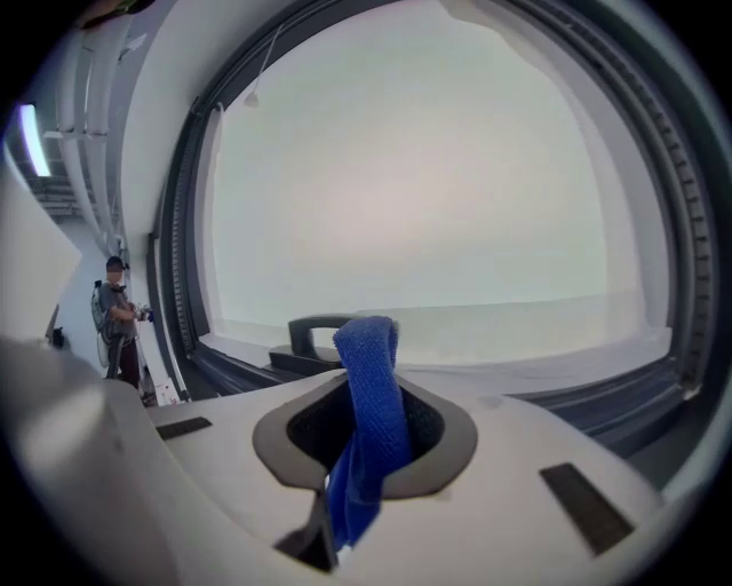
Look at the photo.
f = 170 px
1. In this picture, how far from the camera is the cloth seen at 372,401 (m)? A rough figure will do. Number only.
0.07
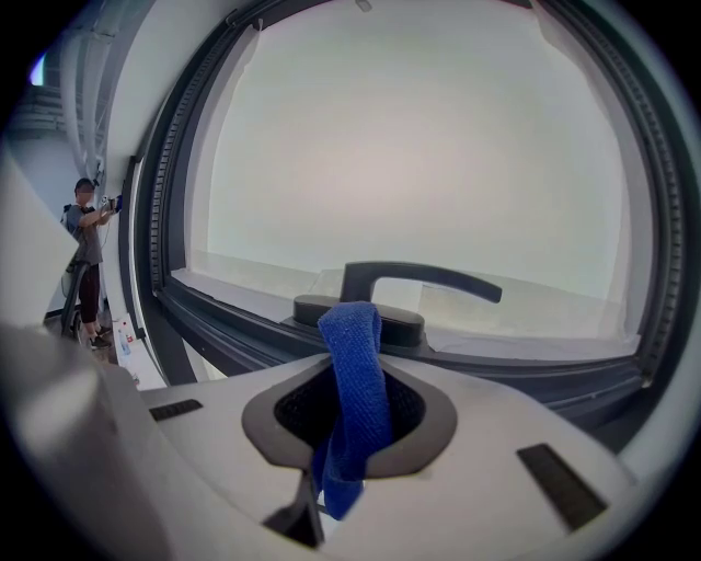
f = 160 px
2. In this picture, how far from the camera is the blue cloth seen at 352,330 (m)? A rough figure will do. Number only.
0.08
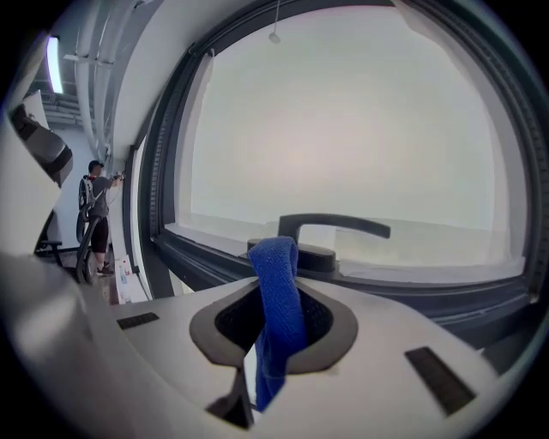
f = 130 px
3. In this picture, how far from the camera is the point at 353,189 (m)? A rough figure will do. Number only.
0.14
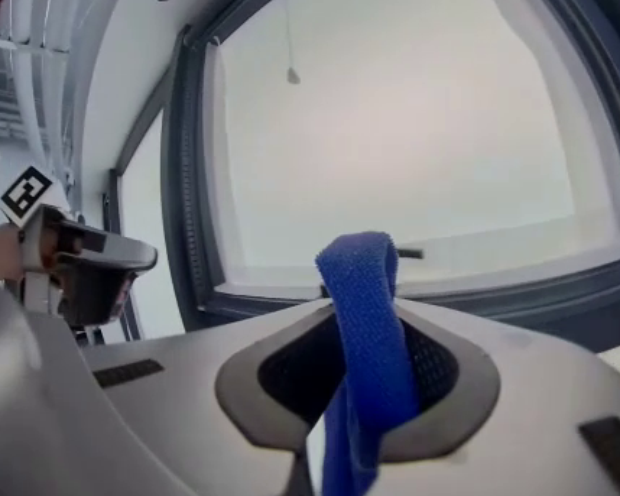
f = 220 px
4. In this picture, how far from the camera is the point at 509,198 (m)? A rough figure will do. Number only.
0.19
